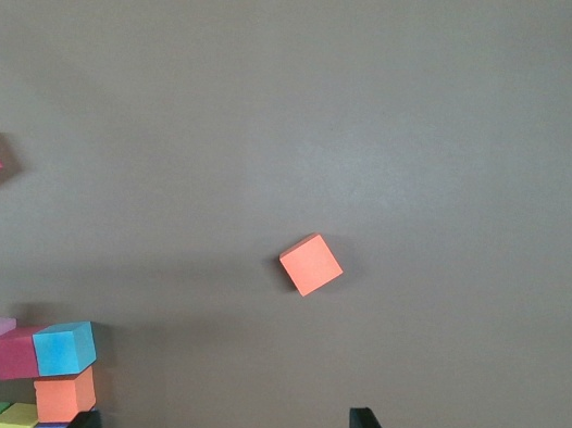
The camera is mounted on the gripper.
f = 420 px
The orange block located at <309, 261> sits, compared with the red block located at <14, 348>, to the right in the photo.
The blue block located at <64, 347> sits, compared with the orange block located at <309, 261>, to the left in the photo.
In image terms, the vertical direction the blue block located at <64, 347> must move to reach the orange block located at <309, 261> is up.
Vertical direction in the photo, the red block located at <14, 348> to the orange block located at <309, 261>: up.
